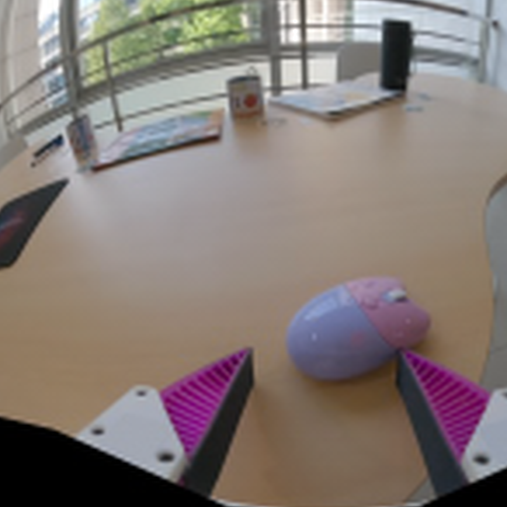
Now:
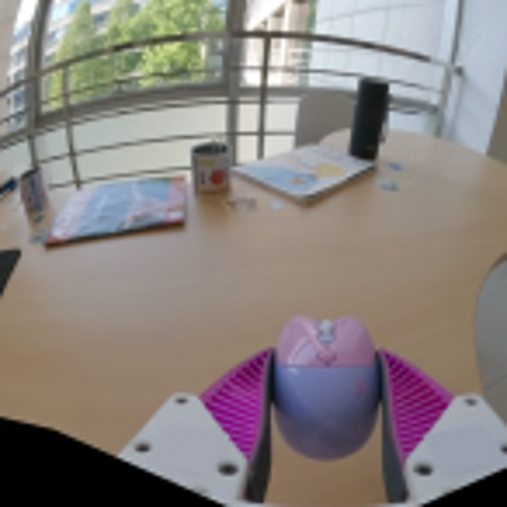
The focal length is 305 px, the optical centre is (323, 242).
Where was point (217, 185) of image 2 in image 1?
[251, 108]
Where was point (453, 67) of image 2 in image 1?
[489, 21]
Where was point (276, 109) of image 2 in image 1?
[317, 63]
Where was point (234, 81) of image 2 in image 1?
[274, 40]
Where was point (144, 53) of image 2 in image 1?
[182, 26]
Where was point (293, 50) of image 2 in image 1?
[328, 8]
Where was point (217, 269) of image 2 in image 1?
[244, 163]
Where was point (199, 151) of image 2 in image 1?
[234, 81]
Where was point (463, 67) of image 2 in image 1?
[498, 21]
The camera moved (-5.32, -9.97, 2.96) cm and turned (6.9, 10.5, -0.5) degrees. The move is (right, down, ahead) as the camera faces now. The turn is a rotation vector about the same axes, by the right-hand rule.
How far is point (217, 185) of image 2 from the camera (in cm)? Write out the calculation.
In image 1: (251, 108)
Lens distortion: too large to triangulate
Estimated depth ≈ 51.1 cm
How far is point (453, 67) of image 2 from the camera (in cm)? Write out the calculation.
In image 1: (489, 21)
Lens distortion: too large to triangulate
Estimated depth ≈ 178.7 cm
